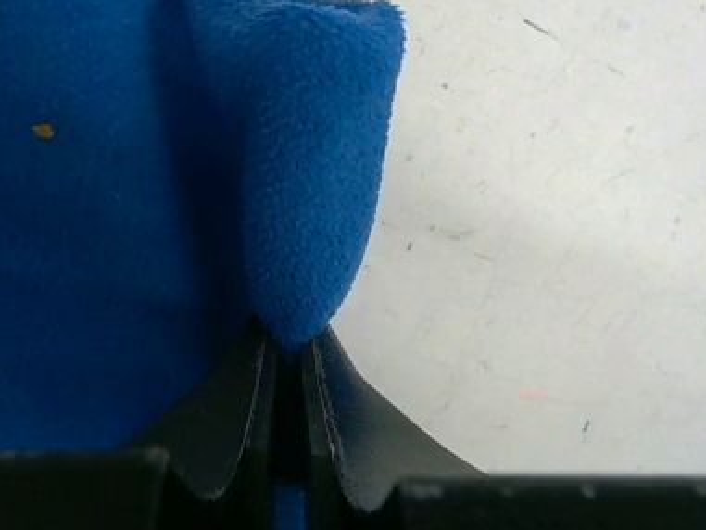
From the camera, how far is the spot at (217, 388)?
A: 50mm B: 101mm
B
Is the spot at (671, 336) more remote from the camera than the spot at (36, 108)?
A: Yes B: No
A
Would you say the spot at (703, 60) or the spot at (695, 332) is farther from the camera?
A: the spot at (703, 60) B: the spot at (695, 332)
B
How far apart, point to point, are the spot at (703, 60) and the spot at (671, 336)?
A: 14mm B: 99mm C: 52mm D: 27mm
B
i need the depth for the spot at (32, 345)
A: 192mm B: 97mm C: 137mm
C
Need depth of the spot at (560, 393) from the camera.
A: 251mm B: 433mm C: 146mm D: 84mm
A
